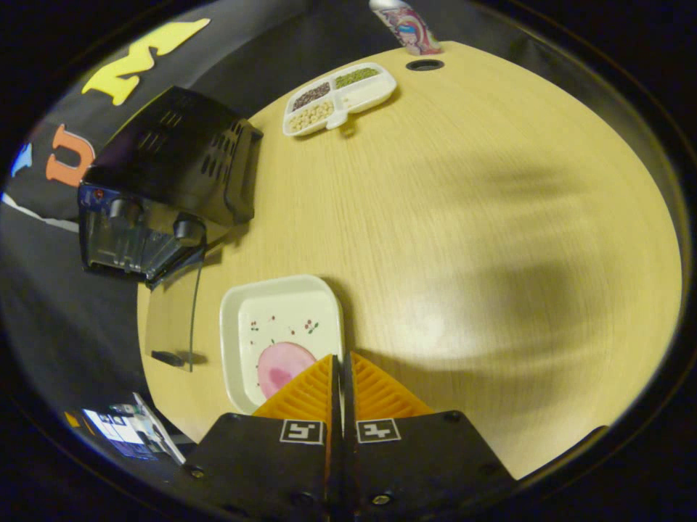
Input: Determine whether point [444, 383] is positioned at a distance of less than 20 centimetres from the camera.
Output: Yes
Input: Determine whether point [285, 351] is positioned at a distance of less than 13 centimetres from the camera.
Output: No
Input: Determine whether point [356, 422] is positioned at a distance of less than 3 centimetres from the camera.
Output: No
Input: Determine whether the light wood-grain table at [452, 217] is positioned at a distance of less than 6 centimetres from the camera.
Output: No
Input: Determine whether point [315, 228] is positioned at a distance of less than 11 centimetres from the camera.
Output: No
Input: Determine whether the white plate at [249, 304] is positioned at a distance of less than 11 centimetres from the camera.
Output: No
